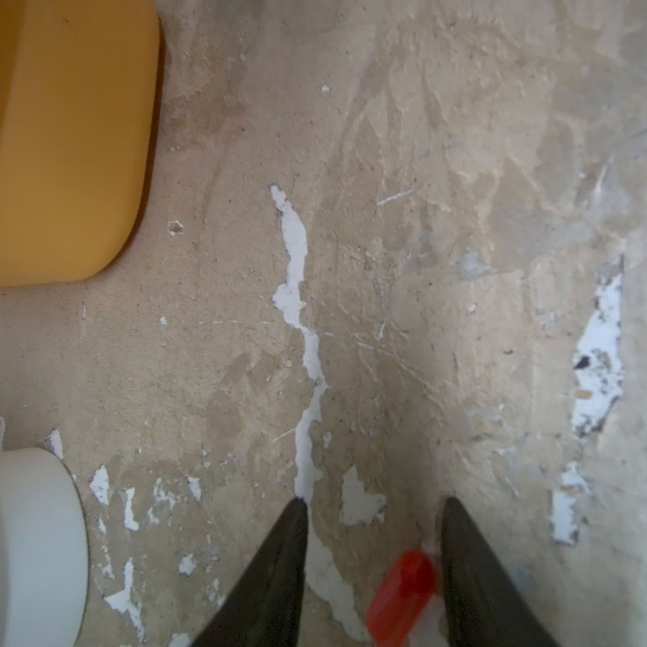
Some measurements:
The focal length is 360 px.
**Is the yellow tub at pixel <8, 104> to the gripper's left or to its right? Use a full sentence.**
The yellow tub at pixel <8, 104> is positioned to the gripper's left.

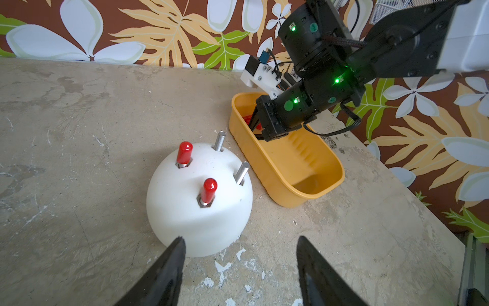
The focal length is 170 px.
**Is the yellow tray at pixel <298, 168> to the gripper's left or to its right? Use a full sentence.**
The yellow tray at pixel <298, 168> is positioned to the gripper's right.

